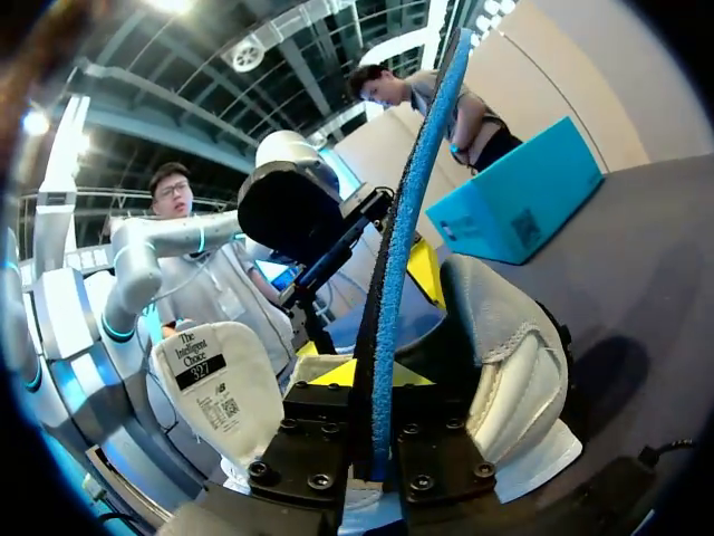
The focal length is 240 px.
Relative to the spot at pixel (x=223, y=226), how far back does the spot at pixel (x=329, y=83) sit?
140.6 in
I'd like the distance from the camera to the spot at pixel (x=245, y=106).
140.9 in
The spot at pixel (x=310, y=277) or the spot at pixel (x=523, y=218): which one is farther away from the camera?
The spot at pixel (x=523, y=218)
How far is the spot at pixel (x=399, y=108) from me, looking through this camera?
69.4 in
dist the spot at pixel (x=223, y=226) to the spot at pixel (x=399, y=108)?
76.7 in
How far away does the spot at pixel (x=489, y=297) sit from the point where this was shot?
3.2 in
